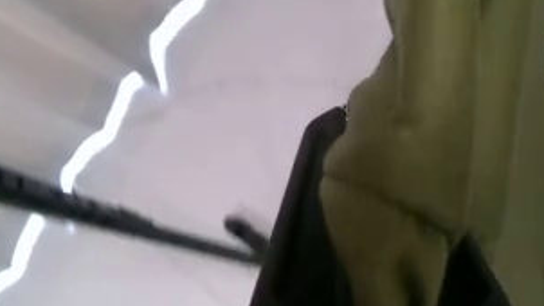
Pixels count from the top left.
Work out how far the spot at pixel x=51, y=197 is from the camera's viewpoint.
25.0in

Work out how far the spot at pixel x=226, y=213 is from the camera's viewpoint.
50.5in

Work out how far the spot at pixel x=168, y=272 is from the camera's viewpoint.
51.2in

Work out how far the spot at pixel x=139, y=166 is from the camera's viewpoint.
56.5in

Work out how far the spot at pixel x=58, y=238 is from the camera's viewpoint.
58.0in

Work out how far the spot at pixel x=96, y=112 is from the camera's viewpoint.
58.6in

